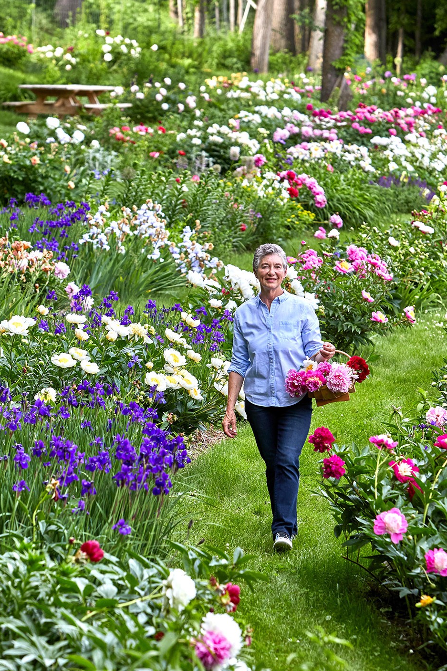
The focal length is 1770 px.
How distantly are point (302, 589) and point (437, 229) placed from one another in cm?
1012

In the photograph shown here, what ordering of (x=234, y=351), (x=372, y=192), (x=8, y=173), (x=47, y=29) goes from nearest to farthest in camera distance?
(x=234, y=351), (x=8, y=173), (x=372, y=192), (x=47, y=29)

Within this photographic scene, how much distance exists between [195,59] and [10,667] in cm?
3547

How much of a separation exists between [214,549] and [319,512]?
10.6 ft

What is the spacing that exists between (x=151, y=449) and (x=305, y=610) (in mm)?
933

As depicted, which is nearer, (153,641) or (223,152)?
(153,641)

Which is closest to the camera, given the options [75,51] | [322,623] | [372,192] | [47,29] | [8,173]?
[322,623]

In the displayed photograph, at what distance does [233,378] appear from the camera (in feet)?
28.0

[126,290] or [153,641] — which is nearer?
[153,641]

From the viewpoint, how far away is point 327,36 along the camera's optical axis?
2907cm

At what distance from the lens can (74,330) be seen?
9.80 meters

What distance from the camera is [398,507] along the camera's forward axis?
22.4 ft

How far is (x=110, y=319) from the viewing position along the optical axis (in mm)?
9041

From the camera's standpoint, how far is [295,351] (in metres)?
8.29

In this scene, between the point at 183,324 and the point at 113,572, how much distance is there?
17.8 feet

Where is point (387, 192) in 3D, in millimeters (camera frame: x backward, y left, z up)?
(-21378, -1979, 1723)

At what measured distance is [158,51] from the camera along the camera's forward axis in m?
37.5

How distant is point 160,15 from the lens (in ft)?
162

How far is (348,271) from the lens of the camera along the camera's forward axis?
523 inches

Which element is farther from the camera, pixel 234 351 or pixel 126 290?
pixel 126 290

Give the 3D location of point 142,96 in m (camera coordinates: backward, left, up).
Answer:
(-27.49, 1.26, 3.71)

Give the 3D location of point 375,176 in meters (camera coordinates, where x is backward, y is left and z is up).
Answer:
(-22.32, -1.92, 2.00)

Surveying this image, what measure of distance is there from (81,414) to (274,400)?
998mm
